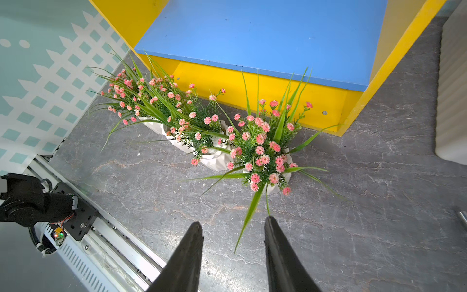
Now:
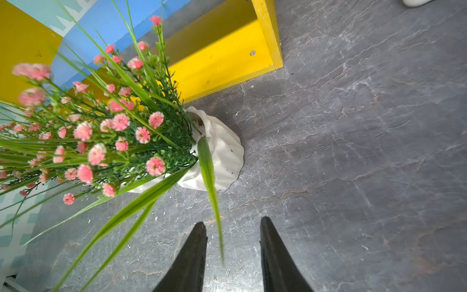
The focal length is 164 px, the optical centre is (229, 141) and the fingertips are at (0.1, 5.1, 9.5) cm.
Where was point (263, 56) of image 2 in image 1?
[330, 119]
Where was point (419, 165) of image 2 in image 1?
[391, 246]
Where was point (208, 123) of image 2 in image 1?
[288, 156]
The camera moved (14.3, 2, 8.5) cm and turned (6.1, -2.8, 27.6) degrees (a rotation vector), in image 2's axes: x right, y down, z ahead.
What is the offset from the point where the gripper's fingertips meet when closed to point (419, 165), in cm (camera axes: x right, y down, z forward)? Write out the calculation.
Match in image 1: (391, 246)
Lens distortion: small, but non-square pixels can throw off triangulation
Depth: about 14.7 cm
Right of the camera: about 17.1 cm
Down from the camera: about 2.0 cm
From the fingertips = (right, down, depth) - fingertips = (17.1, 2.0, 14.7) - (0.1, 5.1, 9.5) = (17.0, -3.1, 5.2) cm
Would the fingertips close on that exact spot? no
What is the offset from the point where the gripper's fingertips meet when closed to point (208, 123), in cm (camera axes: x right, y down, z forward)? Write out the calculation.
Match in image 1: (288, 156)
Lens distortion: small
Without the rotation = (288, 156) rotated by (-6.1, 2.8, -27.6) degrees = (302, 142)
Shift in x = 302 - 208 = 94 px
Pixels from centre = 302 - 229 = 73 px
Depth = (focal length * move right - pixels from centre * move ahead) / shift = (164 * 14.3 - 73 * 8.5) / 94 = (2345.2 - 620.5) / 94 = 1724.7 / 94 = 18.3 cm
Right of the camera: about -2.4 cm
Down from the camera: about -1.8 cm
From the fingertips = (right, down, depth) - fingertips = (-2.4, -1.8, 18.3) - (0.1, 5.1, 9.5) = (-2.5, -6.9, 8.8) cm
Would the fingertips close on that exact spot? no
